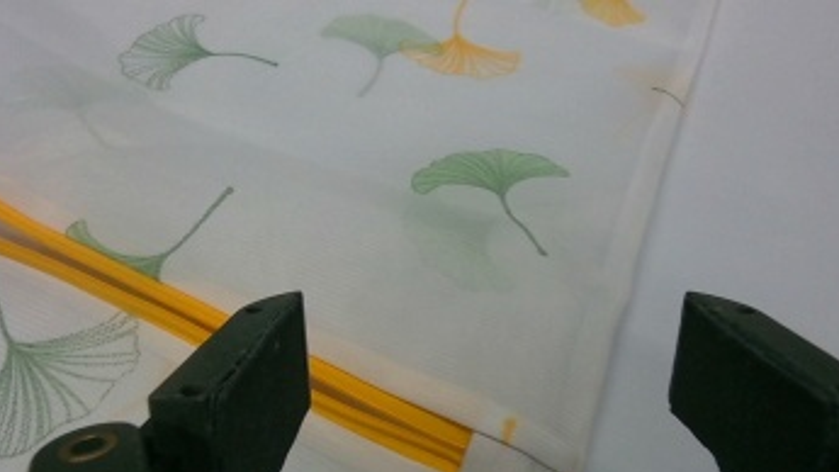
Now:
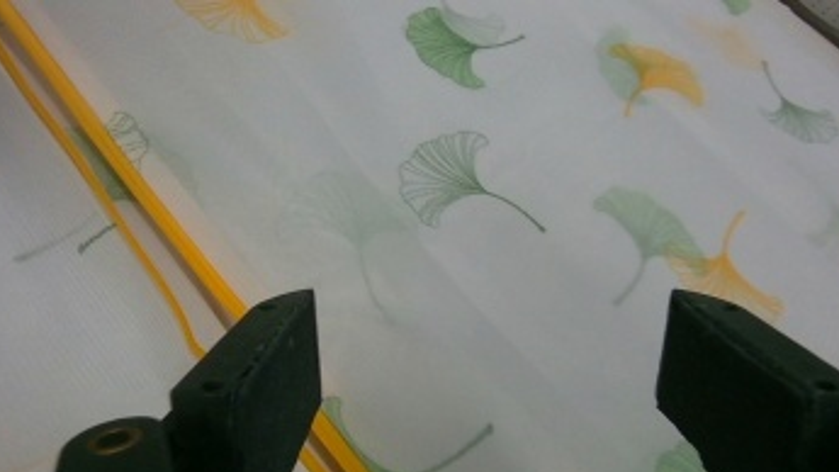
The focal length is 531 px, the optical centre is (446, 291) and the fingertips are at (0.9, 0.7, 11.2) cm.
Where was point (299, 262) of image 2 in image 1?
[16, 139]
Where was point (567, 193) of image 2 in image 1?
[293, 32]
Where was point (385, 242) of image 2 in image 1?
[110, 106]
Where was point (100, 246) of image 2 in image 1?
out of view
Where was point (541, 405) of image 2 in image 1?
[297, 176]
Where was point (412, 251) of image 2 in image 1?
[143, 109]
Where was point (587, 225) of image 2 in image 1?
[318, 50]
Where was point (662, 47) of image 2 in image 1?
out of view
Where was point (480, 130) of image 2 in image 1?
[194, 12]
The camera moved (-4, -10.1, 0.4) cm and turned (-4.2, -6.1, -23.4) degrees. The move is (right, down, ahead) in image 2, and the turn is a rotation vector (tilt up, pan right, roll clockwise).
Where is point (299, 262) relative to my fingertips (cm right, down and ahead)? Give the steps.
Match in image 1: (16, 139)
Lens distortion: small
Corrected for the turn = (16, 139) rotated by (4.2, 6.1, 23.4) degrees = (186, -34)
Disparity in y = -34 − 262 = -296 px
Pixels from centre = -34 − 291 = -325 px
Depth = (focal length × move down − pixels from centre × move ahead) / disparity = (531 × (-10.1) − (-325) × 0.4) / (-296) = (-5363.1 − (-130)) / (-296) = -5233.1 / (-296) = 17.7 cm
Right of the camera = (x − centre x) × depth / focal length = (299 − 446) × 17.7 / 531 = -4.9 cm
Down from the camera = (y − centre y) × depth / focal length = (262 − 291) × 17.7 / 531 = -1.0 cm
Offset = (right, down, depth) − fingertips = (-4.9, -1.0, 17.7) − (0.9, 0.7, 11.2) = (-5.8, -1.7, 6.5) cm
If I closed now, would that point be between the fingertips? no
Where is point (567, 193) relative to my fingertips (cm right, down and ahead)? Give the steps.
Match in image 1: (293, 32)
Lens distortion: small
Corrected for the turn = (293, 32) rotated by (4.2, 6.1, 23.4) degrees = (471, -43)
Disparity in y = -43 − 193 = -236 px
Pixels from centre = -43 − 291 = -334 px
Depth = (focal length × move down − pixels from centre × move ahead) / disparity = (531 × (-10.1) − (-334) × 0.4) / (-236) = (-5363.1 − (-133.6)) / (-236) = -5229.5 / (-236) = 22.2 cm
Right of the camera = (x − centre x) × depth / focal length = (567 − 446) × 22.2 / 531 = 5.1 cm
Down from the camera = (y − centre y) × depth / focal length = (193 − 291) × 22.2 / 531 = -4.1 cm
Offset = (right, down, depth) − fingertips = (5.1, -4.1, 22.2) − (0.9, 0.7, 11.2) = (4.2, -4.8, 11.0) cm
If I closed now, would that point be between the fingertips? no
